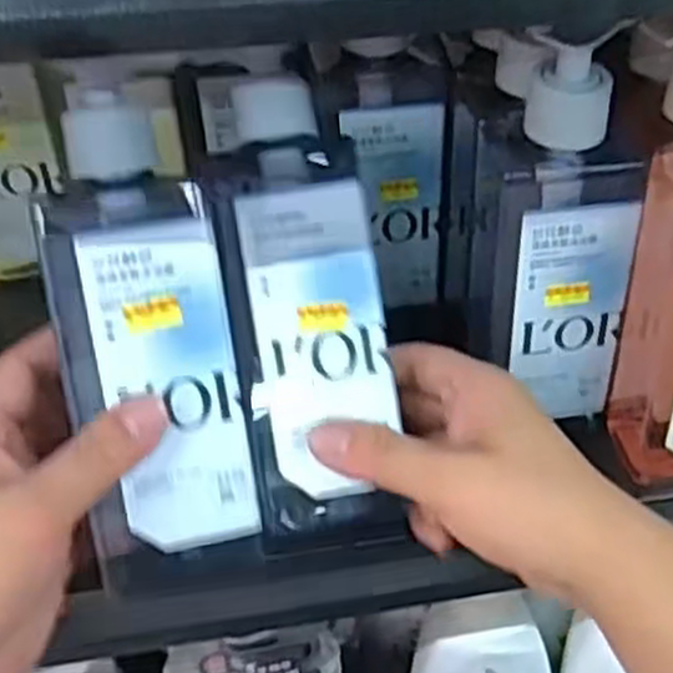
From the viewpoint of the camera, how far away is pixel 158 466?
402 mm

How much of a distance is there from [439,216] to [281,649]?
274 millimetres

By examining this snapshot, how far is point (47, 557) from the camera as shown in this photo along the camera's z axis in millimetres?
376

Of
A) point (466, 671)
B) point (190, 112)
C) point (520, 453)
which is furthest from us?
point (466, 671)

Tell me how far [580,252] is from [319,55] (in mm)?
169

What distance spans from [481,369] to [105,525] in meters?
0.178

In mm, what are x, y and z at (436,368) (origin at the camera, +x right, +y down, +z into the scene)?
(47, 15, 442)

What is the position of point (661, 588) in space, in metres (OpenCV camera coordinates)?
(0.121, 0.094, 0.350)

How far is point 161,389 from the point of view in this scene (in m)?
0.398

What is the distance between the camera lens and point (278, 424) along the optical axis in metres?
0.423

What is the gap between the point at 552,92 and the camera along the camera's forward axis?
398 mm

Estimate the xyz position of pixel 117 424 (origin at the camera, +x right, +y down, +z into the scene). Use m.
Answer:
(-0.084, 0.034, 0.385)

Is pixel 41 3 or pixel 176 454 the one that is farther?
pixel 176 454

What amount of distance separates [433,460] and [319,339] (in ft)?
0.238

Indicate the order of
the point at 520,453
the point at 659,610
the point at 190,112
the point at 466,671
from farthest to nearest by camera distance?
the point at 466,671
the point at 190,112
the point at 520,453
the point at 659,610

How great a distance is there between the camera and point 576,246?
423mm

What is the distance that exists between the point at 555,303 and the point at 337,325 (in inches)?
4.19

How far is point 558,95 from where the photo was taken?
0.398m

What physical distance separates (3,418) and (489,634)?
1.136ft

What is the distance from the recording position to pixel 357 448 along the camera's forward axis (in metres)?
0.403

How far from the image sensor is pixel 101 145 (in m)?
0.397

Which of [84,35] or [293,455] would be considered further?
[293,455]

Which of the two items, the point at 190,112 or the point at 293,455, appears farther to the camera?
the point at 190,112
